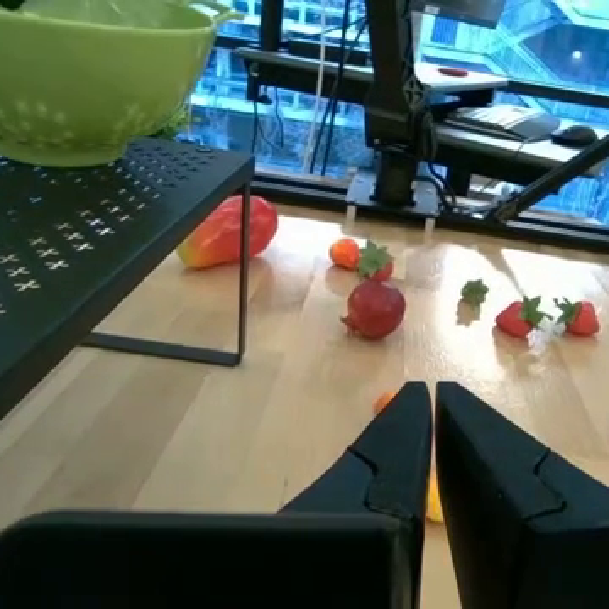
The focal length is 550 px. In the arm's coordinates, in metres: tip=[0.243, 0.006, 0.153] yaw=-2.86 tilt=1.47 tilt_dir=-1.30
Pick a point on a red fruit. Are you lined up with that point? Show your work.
Red fruit: at (378, 303)
Spot straight below the gripper: below the image
Error right in the image: about 0.009 m
Error up in the image: about 0.317 m
Image right, in the arm's axes = (cos(yaw), sin(yaw)) = (cos(-2.86), sin(-2.86)) = (-0.961, -0.278)
Image up, in the arm's axes = (-sin(yaw), cos(yaw)) = (0.278, -0.961)
Move = error right * image right + error up * image up = 0.009 * (-0.961, -0.278) + 0.317 * (0.278, -0.961) = (0.079, -0.307) m
Target = tip + move = (0.243, 0.006) + (0.079, -0.307) = (0.322, -0.301) m
Length of the move = sqrt(0.079^2 + (-0.307)^2) = 0.317 m
Lined up (within 0.02 m)? 0.317 >= 0.02, so no
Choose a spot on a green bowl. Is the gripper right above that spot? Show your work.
Green bowl: at (65, 87)
Spot straight below the gripper: below the image
Error right in the image: about -0.137 m
Error up in the image: about 0.131 m
Image right, in the arm's axes = (cos(yaw), sin(yaw)) = (cos(-2.86), sin(-2.86)) = (-0.961, -0.278)
Image up, in the arm's axes = (-sin(yaw), cos(yaw)) = (0.278, -0.961)
Move = error right * image right + error up * image up = -0.137 * (-0.961, -0.278) + 0.131 * (0.278, -0.961) = (0.168, -0.088) m
Target = tip + move = (0.243, 0.006) + (0.168, -0.088) = (0.411, -0.082) m
Length of the move = sqrt(0.168^2 + (-0.088)^2) = 0.190 m
Lined up (within 0.02 m)? 0.190 >= 0.02, so no
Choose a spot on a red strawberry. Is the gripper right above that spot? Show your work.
Red strawberry: at (577, 318)
Spot straight below the gripper: below the image
Error right in the image: about 0.203 m
Error up in the image: about 0.374 m
Image right, in the arm's axes = (cos(yaw), sin(yaw)) = (cos(-2.86), sin(-2.86)) = (-0.961, -0.278)
Image up, in the arm's axes = (-sin(yaw), cos(yaw)) = (0.278, -0.961)
Move = error right * image right + error up * image up = 0.203 * (-0.961, -0.278) + 0.374 * (0.278, -0.961) = (-0.091, -0.416) m
Target = tip + move = (0.243, 0.006) + (-0.091, -0.416) = (0.152, -0.410) m
Length of the move = sqrt((-0.091)^2 + (-0.416)^2) = 0.426 m
Lined up (within 0.02 m)? 0.426 >= 0.02, so no
